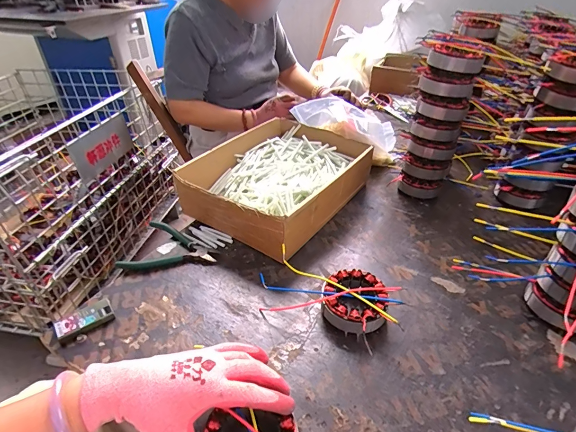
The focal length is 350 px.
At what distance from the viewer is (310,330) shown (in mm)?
455

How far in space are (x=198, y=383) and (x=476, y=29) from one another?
3.069ft

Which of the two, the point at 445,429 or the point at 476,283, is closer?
the point at 445,429

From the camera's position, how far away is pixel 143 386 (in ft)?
0.992

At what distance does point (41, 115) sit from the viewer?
1.577 meters

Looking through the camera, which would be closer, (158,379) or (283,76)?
(158,379)

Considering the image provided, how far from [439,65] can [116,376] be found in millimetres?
631

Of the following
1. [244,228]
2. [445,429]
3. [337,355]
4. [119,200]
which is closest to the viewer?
[445,429]

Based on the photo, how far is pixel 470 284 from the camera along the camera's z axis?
52.0cm

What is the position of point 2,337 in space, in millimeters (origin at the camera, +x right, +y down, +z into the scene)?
(-897, 383, 1102)

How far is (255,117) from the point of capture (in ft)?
3.250

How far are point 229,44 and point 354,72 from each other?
1.830ft

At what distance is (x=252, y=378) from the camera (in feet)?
1.108

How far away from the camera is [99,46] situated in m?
1.649

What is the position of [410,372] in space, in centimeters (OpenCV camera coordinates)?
(14.3, 18.2, 40.9)

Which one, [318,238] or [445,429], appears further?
[318,238]

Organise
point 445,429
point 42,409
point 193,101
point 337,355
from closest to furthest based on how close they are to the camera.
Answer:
point 42,409 < point 445,429 < point 337,355 < point 193,101

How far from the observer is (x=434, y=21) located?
1.363 m

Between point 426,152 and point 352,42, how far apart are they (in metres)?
1.005

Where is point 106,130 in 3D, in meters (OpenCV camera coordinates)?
(-0.536, -0.253, 1.038)

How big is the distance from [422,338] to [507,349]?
0.332 feet

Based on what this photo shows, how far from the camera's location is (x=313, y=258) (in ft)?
1.845
